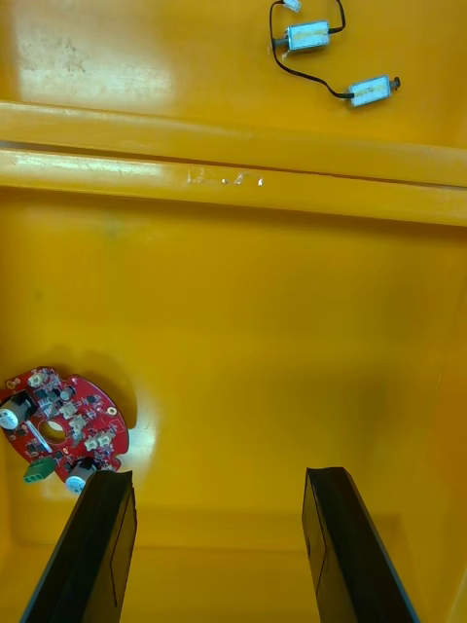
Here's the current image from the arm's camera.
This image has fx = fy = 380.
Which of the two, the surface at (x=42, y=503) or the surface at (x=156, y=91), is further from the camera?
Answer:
The surface at (x=42, y=503).
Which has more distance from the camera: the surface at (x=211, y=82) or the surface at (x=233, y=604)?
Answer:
The surface at (x=233, y=604).
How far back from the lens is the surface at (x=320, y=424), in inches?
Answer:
10.7 in.
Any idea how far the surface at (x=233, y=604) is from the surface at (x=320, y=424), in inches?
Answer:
5.7 in.
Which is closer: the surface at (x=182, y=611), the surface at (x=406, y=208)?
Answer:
The surface at (x=406, y=208).
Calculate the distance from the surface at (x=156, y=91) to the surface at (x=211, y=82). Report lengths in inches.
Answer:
1.2 in.
